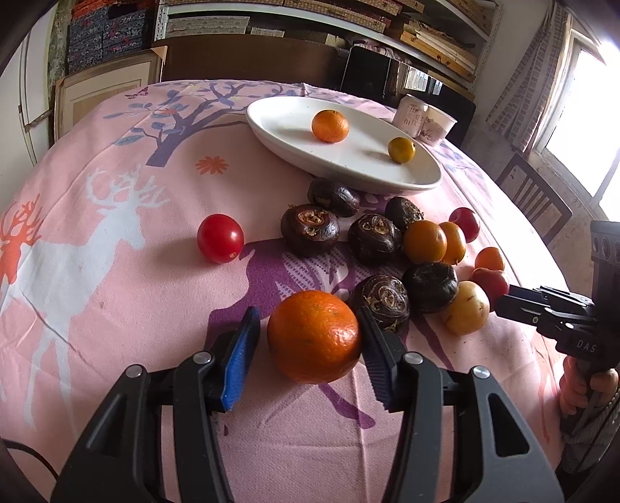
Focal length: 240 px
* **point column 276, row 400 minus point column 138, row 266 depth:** -2.4 cm.
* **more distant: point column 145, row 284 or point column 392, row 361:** Point column 145, row 284.
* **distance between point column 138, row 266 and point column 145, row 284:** 1.6 cm.
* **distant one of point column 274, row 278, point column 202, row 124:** Point column 202, row 124.
